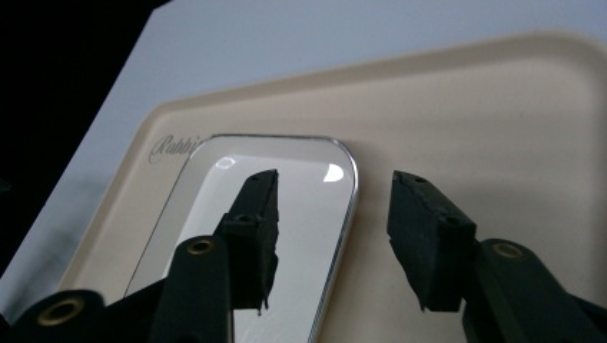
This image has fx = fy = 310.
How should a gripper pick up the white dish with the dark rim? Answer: Grip it gently by its rim and keep it level.
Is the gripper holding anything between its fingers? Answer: No, nothing is held.
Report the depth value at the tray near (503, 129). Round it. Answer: Looking through the camera, the tray near (503, 129) is about 14 cm away.
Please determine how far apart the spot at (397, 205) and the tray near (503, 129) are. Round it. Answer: Measured point to point, the spot at (397, 205) and the tray near (503, 129) are 8 cm apart.
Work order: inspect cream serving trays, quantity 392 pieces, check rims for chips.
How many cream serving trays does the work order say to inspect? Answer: The work order says to inspect 392 pieces.
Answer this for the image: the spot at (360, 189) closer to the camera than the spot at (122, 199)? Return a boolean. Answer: True
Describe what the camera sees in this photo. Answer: Two dark gripper fingers reach in from the bottom of the view over a cream tray with rounded corners. A smaller white dish with a dark, shiny rim sits on the left part of the tray, next to some script lettering. The tray rests on a pale surface, and the area at the upper left is almost black.
